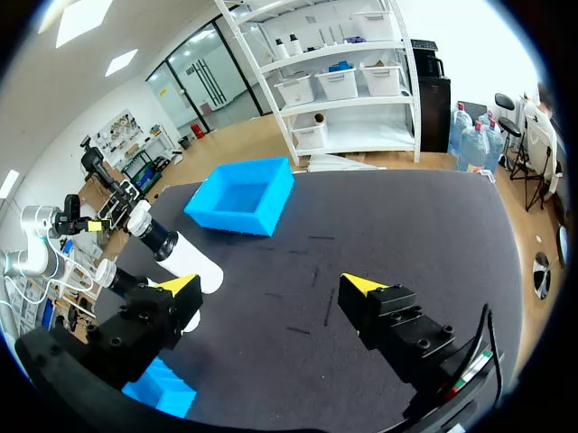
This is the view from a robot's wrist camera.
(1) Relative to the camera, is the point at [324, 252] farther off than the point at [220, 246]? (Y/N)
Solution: N
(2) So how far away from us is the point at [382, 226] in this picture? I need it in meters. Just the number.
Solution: 0.292
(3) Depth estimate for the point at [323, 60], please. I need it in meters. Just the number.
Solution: 1.246
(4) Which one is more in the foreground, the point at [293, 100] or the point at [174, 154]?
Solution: point at [293, 100]
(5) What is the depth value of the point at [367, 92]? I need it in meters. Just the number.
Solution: 1.102
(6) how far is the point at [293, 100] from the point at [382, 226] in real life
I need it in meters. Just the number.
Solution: 1.381
